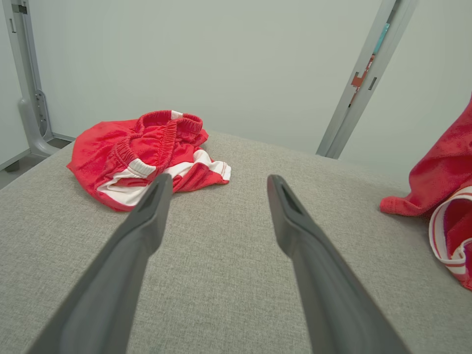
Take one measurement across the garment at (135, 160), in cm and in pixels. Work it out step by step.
Real size ≈ 17.6 cm
Opposite edges: (76, 177), (204, 141)
Size in pixels = √((204 - 76)² + (177 - 141)²) = 133 px
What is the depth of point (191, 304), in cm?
18.7
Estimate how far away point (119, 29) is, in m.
0.682
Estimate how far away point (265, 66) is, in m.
0.662
